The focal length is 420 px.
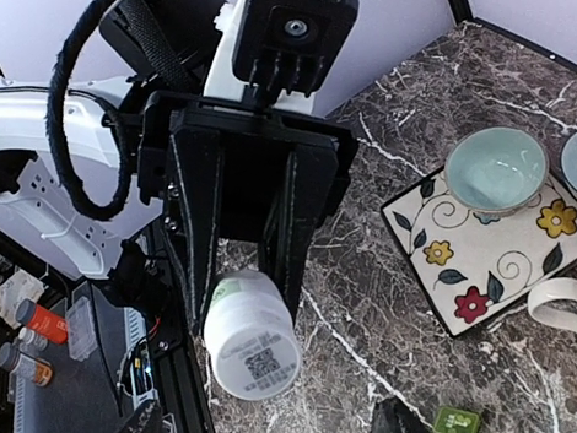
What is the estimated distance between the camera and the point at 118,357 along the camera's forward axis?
0.637m

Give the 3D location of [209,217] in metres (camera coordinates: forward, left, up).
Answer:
(0.151, 0.029, 0.000)

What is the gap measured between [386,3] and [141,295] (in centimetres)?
65.9

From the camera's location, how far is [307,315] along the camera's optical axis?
0.524 metres

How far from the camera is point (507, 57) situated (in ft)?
1.964

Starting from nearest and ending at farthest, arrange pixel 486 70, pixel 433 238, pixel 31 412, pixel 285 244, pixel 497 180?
pixel 285 244
pixel 497 180
pixel 433 238
pixel 486 70
pixel 31 412

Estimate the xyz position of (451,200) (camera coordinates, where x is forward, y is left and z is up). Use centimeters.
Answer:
(50.0, -20.3, 1.9)

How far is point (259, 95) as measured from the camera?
0.591 feet

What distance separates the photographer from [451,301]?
1.398 ft

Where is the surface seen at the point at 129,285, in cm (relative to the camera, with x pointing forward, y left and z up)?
(56.9, 22.7, -9.9)

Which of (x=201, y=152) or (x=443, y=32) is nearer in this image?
(x=201, y=152)

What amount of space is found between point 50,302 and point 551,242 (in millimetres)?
960

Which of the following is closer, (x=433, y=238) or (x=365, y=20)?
(x=433, y=238)

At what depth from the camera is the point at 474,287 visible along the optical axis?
42.4 cm

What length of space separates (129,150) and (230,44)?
0.150m

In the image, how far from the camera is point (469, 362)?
390 millimetres

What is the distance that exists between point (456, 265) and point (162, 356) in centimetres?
43.4

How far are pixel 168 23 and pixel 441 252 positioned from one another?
0.387m

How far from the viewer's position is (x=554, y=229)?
0.407 metres

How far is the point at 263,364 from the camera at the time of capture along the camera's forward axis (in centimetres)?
11.3

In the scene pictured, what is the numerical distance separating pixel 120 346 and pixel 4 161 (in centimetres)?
39.6

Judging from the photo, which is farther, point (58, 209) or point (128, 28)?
point (58, 209)

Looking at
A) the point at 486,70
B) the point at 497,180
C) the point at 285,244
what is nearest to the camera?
the point at 285,244
